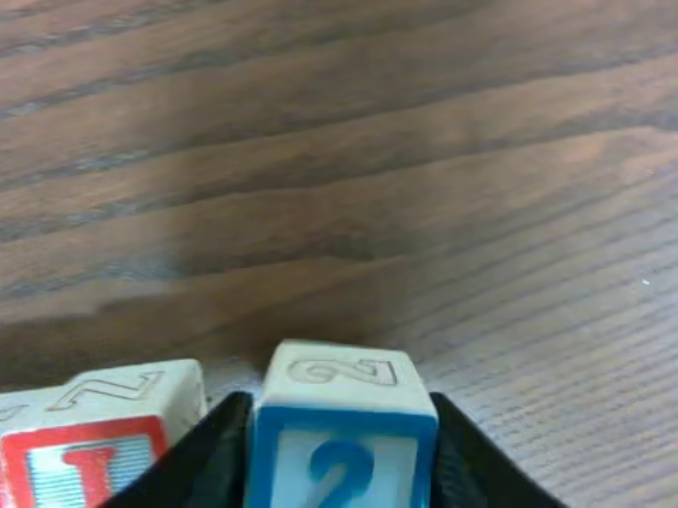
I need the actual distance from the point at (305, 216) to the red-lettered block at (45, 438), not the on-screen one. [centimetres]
6.8 cm.
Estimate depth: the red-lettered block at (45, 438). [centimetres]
8.1 cm.
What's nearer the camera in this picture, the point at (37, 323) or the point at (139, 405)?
The point at (139, 405).
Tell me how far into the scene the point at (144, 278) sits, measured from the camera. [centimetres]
10.9 cm.
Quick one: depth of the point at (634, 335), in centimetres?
12.1 cm.
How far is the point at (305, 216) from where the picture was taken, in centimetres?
11.1 cm.
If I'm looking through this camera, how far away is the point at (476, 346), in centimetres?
11.8 cm.
